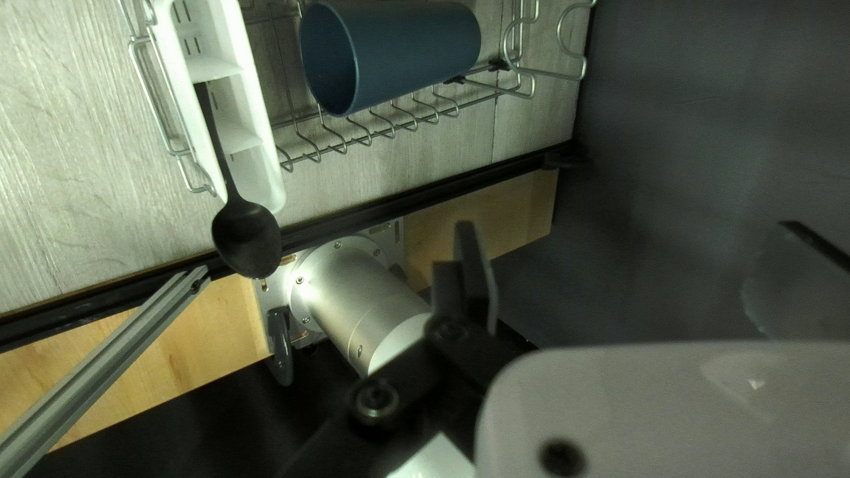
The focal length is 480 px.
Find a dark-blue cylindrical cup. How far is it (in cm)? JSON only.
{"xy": [385, 47], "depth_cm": 37.1}
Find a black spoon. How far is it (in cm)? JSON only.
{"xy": [246, 231], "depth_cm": 30.1}
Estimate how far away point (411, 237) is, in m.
0.60
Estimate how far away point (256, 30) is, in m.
0.40
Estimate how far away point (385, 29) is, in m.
0.37
